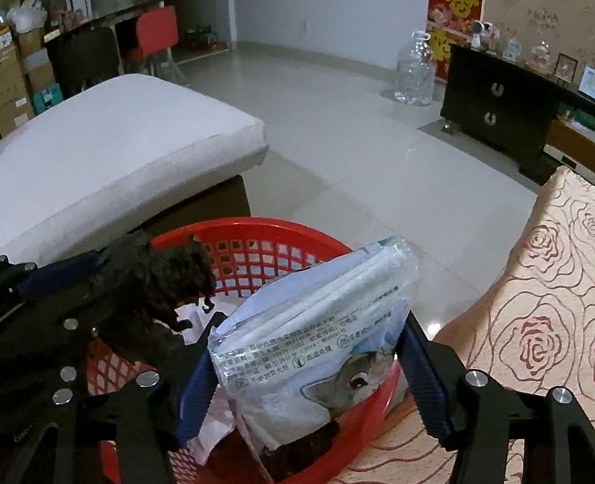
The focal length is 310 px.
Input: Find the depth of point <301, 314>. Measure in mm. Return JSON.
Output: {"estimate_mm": 91}
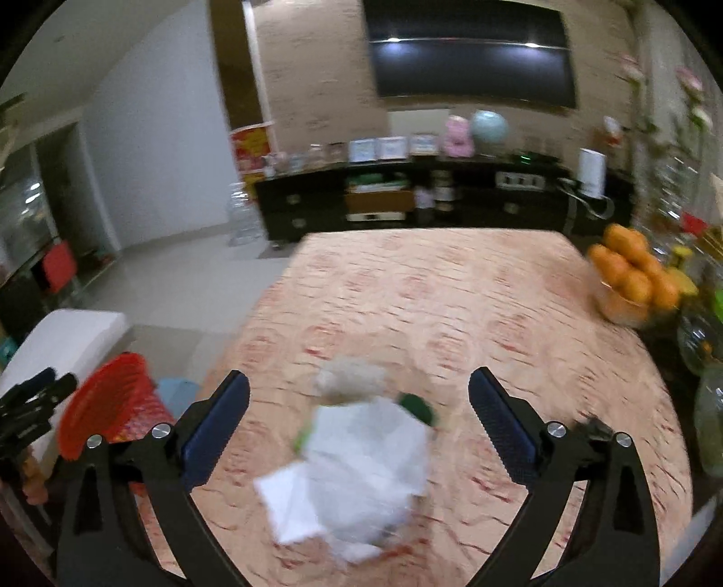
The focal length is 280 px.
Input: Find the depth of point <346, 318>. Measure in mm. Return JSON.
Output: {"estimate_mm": 413}
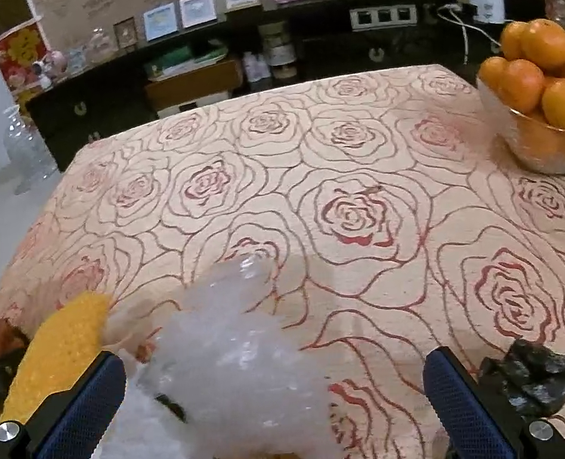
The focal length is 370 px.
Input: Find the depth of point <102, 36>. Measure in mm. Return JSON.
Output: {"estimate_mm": 1155}
